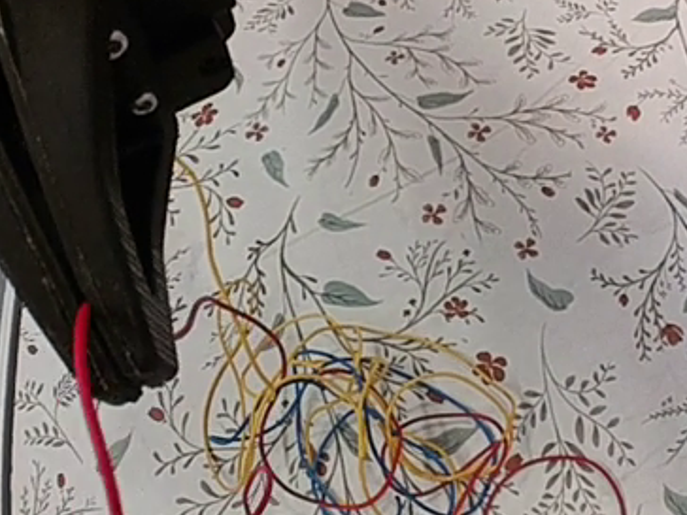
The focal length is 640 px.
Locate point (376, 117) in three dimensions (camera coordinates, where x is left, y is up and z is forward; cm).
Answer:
(-2.0, 8.6, 39.2)

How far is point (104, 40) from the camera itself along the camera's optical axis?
0.10m

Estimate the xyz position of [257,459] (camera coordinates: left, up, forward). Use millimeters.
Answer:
(43, -98, 304)

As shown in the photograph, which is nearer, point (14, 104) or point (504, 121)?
point (14, 104)

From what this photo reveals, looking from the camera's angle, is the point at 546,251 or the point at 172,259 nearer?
the point at 546,251

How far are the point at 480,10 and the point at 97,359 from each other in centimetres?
39.9

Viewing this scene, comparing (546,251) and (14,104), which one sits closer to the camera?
(14,104)

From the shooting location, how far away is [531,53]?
15.50 inches

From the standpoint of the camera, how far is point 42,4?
9.6 centimetres

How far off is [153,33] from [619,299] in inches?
10.01

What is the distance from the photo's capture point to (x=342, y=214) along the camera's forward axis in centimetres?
36.2

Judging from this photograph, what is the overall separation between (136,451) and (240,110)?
22.8 cm

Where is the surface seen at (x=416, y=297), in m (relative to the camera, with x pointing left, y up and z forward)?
(-0.037, -0.020, 0.327)

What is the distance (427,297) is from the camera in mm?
326

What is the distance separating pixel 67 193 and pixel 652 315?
0.927 feet

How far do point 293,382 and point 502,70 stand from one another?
23.3 centimetres

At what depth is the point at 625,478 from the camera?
0.855 feet

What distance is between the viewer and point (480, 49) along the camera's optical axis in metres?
0.40

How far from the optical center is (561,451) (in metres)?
0.27

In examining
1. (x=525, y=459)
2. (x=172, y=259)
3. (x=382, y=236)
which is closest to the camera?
(x=525, y=459)

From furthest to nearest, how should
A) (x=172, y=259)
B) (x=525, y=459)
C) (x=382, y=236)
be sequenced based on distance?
(x=172, y=259), (x=382, y=236), (x=525, y=459)

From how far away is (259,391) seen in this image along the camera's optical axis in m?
0.32

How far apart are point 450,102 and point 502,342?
0.16 metres
